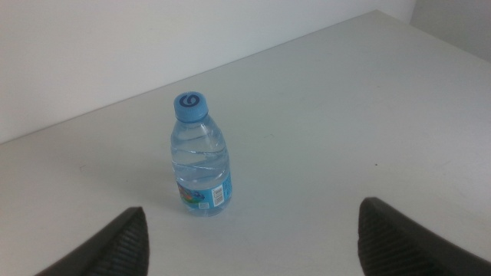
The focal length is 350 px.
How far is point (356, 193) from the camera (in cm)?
44.2
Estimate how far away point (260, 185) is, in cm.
45.8
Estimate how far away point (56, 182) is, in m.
0.475
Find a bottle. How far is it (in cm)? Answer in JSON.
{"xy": [200, 153], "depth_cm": 35.6}
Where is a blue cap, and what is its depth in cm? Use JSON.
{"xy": [189, 102], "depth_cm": 33.2}
